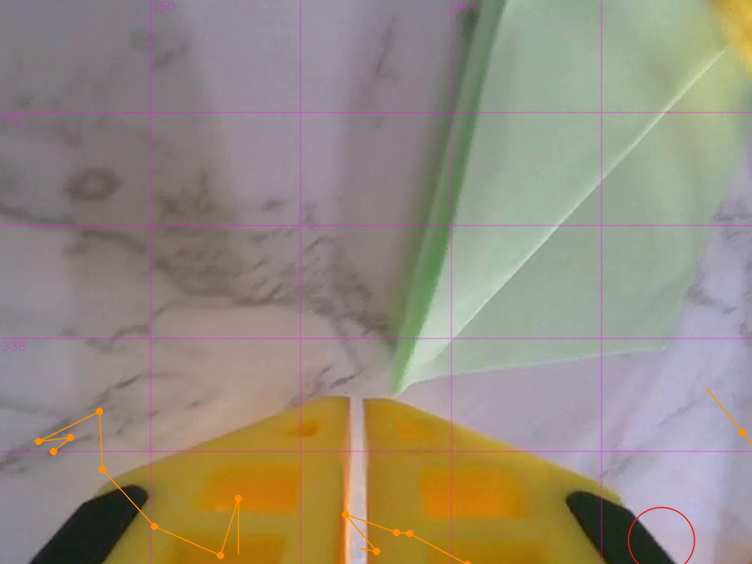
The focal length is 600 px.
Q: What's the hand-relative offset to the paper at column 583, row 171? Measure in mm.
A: right: 42 mm; up: 29 mm; forward: 37 mm
